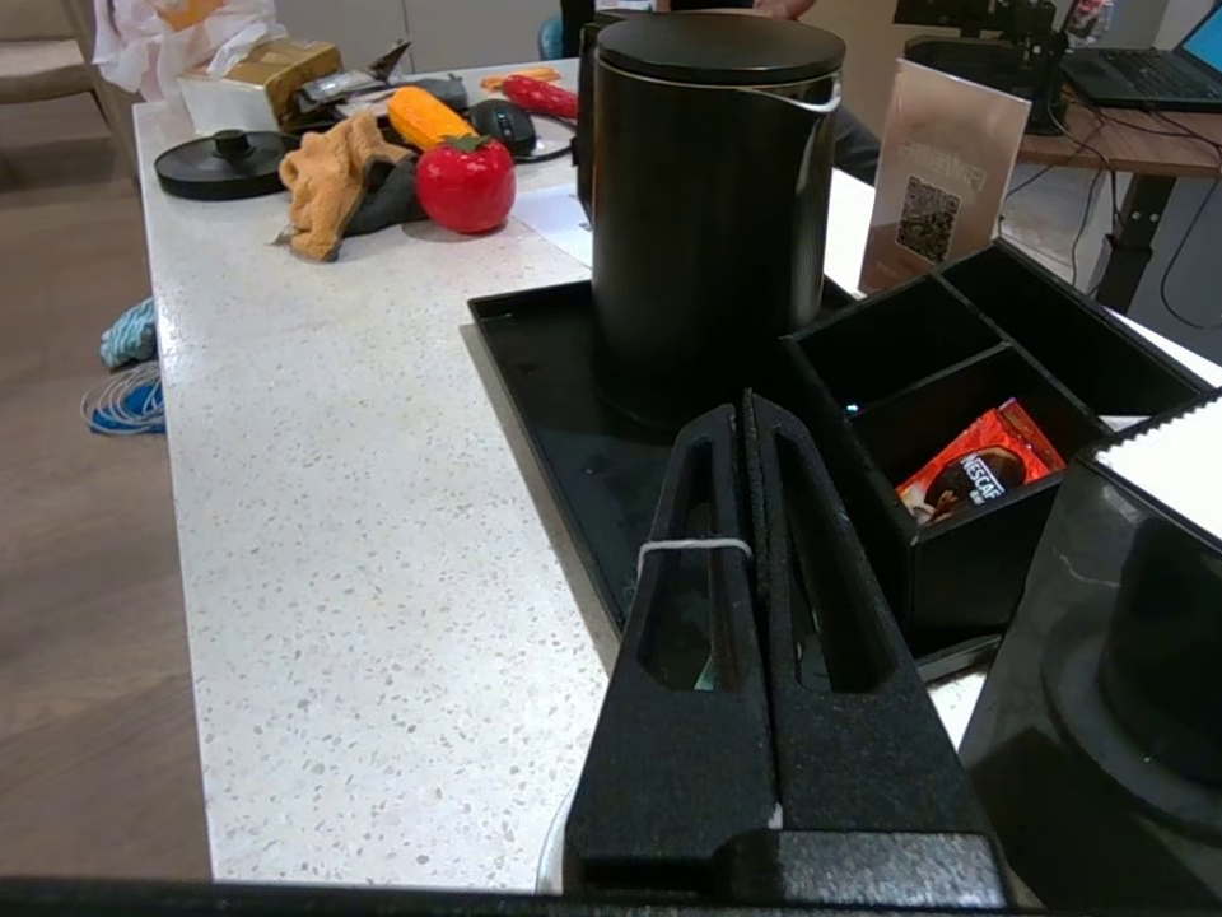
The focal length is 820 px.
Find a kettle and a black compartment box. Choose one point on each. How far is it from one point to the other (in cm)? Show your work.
Kettle: pixel (707, 87), depth ≈ 34.1 cm
Black compartment box: pixel (984, 335), depth ≈ 36.5 cm
Difference in the image plane ≈ 16.0 cm
Depth difference = 36.5 − 34.1 = 2.4 cm
Distance = √(difference in the image plane² + depth difference²) = √(16.0² + 2.4²) = 16.2 cm
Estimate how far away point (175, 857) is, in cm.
106.8
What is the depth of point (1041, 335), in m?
0.372
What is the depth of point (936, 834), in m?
0.066
